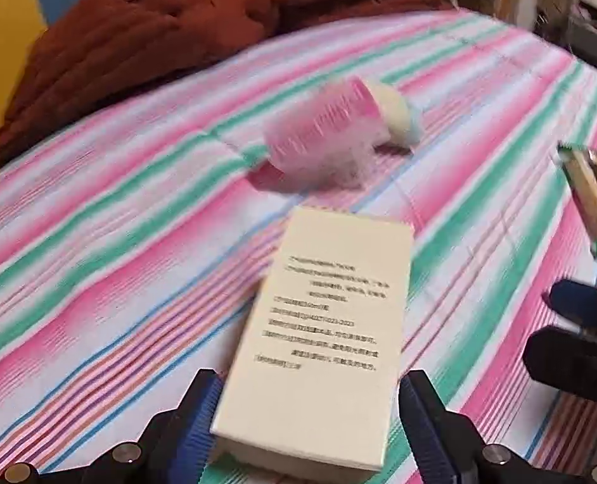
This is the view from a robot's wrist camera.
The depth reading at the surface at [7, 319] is 7.0 inches.
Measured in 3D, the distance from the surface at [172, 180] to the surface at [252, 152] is 2.3 inches.
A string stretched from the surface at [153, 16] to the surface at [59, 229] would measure 8.0 inches.
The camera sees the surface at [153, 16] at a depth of 11.2 inches.
